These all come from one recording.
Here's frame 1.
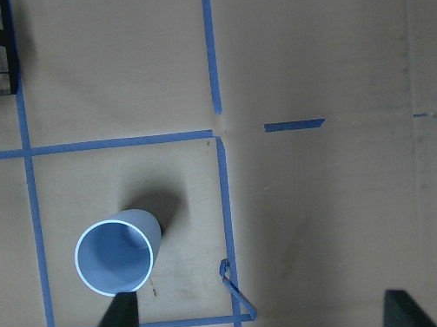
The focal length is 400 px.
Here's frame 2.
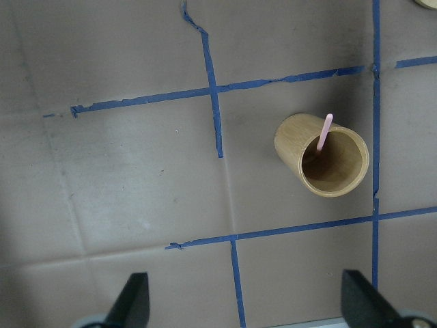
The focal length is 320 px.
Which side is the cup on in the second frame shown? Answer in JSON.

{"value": "right"}

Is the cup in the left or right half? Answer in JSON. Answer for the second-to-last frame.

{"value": "left"}

